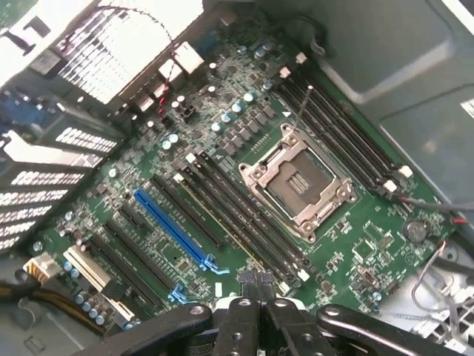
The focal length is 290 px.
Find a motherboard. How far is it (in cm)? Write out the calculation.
Location: (254, 170)
Opposite edges: (145, 318), (352, 106)
Apparent span = √((352 − 145)² + (318 − 106)²) = 296 px
Real span ≈ 28.5 cm
Distance from the camera = focal length × real span ÷ apparent span = 290 × 28.5 ÷ 296 = 27.9 cm
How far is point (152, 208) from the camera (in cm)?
27.1
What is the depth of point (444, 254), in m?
0.302
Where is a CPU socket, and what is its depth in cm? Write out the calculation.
Location: (295, 179)
Opposite edges: (268, 152), (331, 215)
Apparent span = √((331 − 268)² + (215 − 152)²) = 89 px
Real span ≈ 8.5 cm
Distance from the camera = focal length × real span ÷ apparent span = 290 × 8.5 ÷ 89 = 27.7 cm
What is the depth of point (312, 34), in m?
0.257
